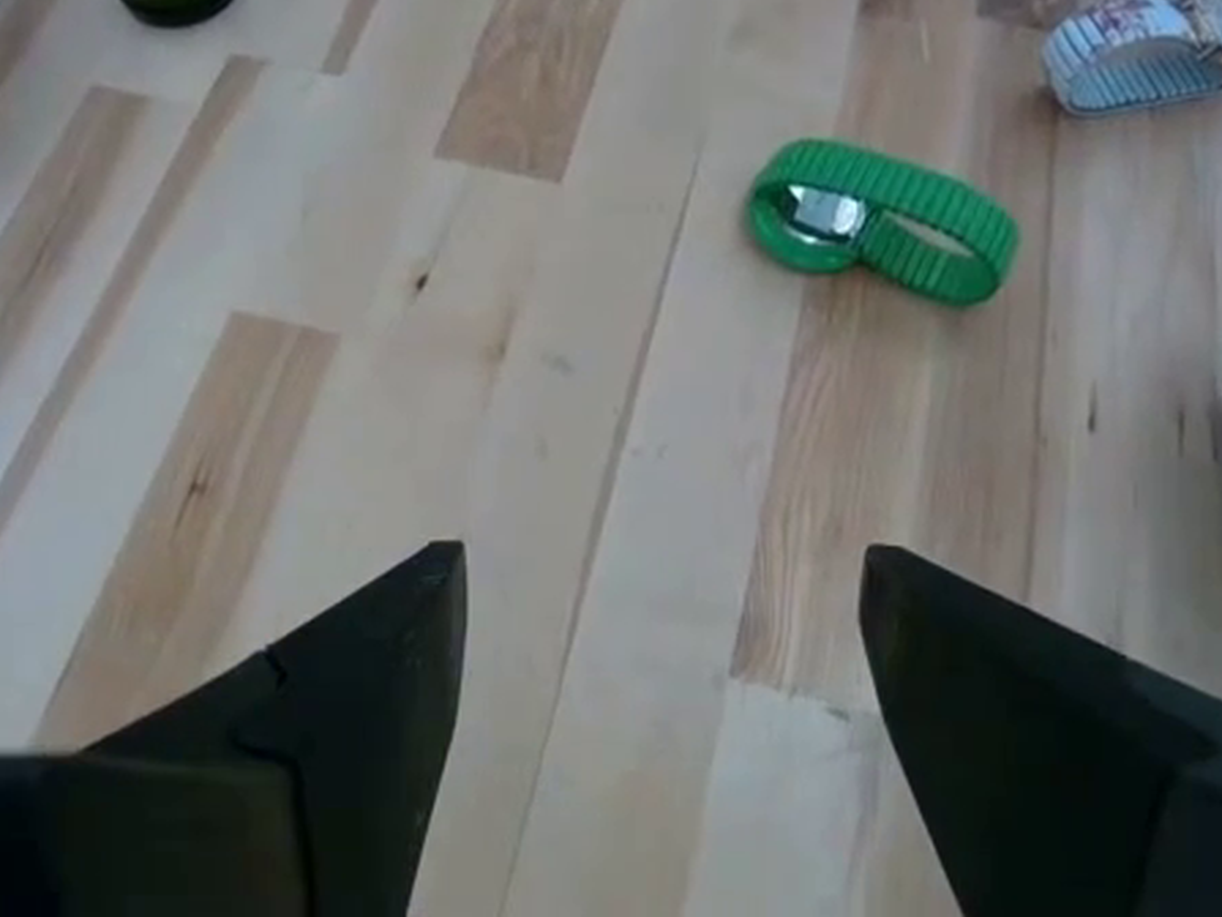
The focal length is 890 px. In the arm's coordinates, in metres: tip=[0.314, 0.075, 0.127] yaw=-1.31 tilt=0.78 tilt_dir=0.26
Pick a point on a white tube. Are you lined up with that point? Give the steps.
White tube: at (1141, 45)
Where the gripper would land if lowered straight down: (615, 713)
Offset right in the picture ≈ 0.170 m
Offset up in the picture ≈ 0.204 m
Picture right, in the arm's axes = (cos(yaw), sin(yaw)) = (cos(-1.31), sin(-1.31)) = (0.258, -0.966)
Picture up, in the arm's axes = (-sin(yaw), cos(yaw)) = (0.966, 0.258)
Move = offset right × picture right + offset up × picture up = 0.170 × (0.258, -0.966) + 0.204 × (0.966, 0.258) = (0.241, -0.112) m
Goal = tip + move = (0.314, 0.075) + (0.241, -0.112) = (0.555, -0.037) m
Distance to move = √(0.241² + (-0.112)²) = 0.266 m
Lined up (within 0.02 m)? 0.266 ≥ 0.02, so no
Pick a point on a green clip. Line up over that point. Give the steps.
Green clip: at (882, 222)
Where the gripper would land if lowered straight down: (615, 713)
Offset right in the picture ≈ 0.087 m
Offset up in the picture ≈ 0.150 m
Picture right, in the arm's axes = (cos(yaw), sin(yaw)) = (cos(-1.31), sin(-1.31)) = (0.258, -0.966)
Picture up, in the arm's axes = (-sin(yaw), cos(yaw)) = (0.966, 0.258)
Move = offset right × picture right + offset up × picture up = 0.087 × (0.258, -0.966) + 0.150 × (0.966, 0.258) = (0.167, -0.045) m
Goal = tip + move = (0.314, 0.075) + (0.167, -0.045) = (0.481, 0.030) m
Distance to move = √(0.167² + (-0.045)²) = 0.173 m
Lined up before moving (within 0.02 m)? 0.173 ≥ 0.02, so no
